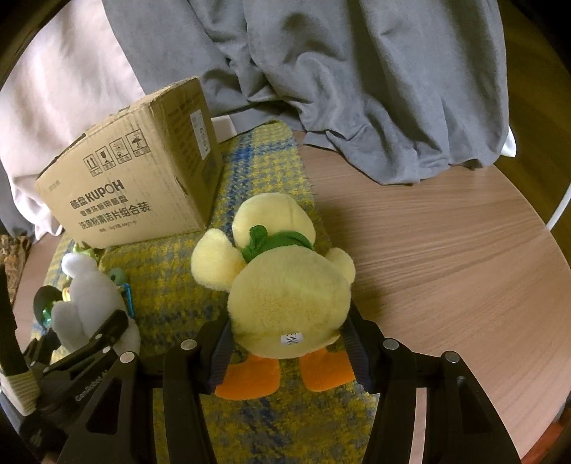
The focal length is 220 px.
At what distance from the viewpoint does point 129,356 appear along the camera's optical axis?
6.1cm

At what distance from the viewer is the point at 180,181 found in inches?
6.94

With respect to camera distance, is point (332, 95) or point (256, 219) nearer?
point (256, 219)

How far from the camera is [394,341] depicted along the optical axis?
74mm

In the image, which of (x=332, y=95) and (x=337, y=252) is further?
(x=332, y=95)

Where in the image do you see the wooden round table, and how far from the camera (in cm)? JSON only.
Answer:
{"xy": [446, 268], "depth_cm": 17.5}

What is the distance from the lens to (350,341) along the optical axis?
0.285ft

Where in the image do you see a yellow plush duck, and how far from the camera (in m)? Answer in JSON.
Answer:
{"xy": [286, 286], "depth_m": 0.090}

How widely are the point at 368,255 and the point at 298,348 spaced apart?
0.13 m

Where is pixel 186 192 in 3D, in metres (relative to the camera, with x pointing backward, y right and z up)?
(-0.187, -0.095, 0.049)

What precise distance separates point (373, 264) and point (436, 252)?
7.5cm

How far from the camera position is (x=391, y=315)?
158 mm

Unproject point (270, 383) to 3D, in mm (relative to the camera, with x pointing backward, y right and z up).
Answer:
(-96, -9, -70)

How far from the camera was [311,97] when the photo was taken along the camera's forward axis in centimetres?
30.6

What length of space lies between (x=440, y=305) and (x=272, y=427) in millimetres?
165

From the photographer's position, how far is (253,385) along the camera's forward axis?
0.09 metres

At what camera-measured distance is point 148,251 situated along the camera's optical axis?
219 millimetres

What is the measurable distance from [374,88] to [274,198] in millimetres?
294

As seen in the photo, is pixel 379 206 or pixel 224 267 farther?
pixel 379 206
